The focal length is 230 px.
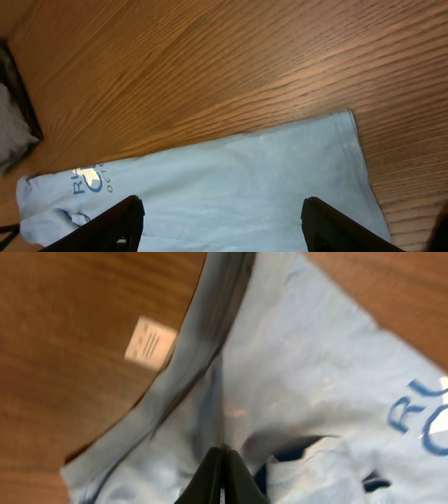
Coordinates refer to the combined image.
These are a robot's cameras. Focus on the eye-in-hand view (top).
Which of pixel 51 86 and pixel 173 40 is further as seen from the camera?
pixel 51 86

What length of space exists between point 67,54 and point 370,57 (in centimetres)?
52.1

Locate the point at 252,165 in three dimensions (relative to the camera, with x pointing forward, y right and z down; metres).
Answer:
(0.291, 0.039, 0.052)

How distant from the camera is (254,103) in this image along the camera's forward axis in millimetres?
285

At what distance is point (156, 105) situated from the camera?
14.12 inches

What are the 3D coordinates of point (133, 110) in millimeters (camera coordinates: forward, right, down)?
(385, -150, -25)

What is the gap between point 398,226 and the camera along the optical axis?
0.228 meters

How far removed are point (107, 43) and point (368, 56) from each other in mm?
395

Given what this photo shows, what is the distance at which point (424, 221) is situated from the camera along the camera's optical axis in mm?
218

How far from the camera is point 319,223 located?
7.9 centimetres

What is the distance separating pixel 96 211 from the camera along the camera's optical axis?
45.4 cm

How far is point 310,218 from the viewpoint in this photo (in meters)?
0.086

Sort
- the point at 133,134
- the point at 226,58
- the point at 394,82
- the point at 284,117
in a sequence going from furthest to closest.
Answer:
the point at 133,134, the point at 226,58, the point at 284,117, the point at 394,82

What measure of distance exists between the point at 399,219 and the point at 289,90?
0.569ft

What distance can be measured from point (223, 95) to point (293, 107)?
9.2 cm

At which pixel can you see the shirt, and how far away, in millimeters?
[231,175], 307 millimeters

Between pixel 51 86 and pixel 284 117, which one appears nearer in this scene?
pixel 284 117

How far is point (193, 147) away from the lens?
33.4cm
